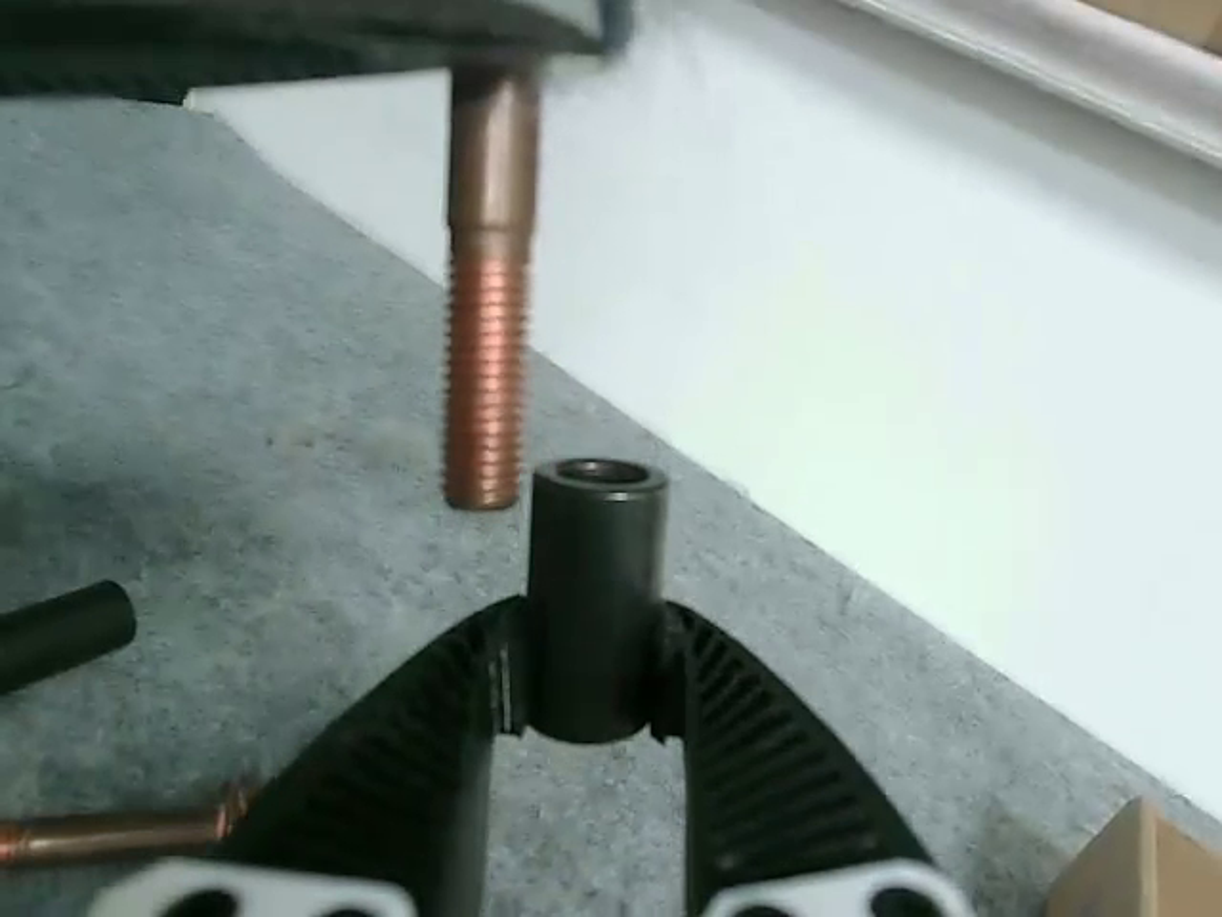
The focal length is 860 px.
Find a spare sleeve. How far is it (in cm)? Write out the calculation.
Position in the image: (58, 637)
Edges: (46, 600), (73, 668)
Size in the image = √((73 - 46)² + (668 - 600)²) = 73 px
Real size ≈ 1.8 cm
Distance = focal length × real size / size in the image = 860 × 1.8 / 73 = 21.2 cm
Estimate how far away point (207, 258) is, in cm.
43.6
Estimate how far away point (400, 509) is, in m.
0.323
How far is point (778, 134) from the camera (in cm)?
43.1
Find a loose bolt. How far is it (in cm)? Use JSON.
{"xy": [115, 837], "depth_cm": 17.6}
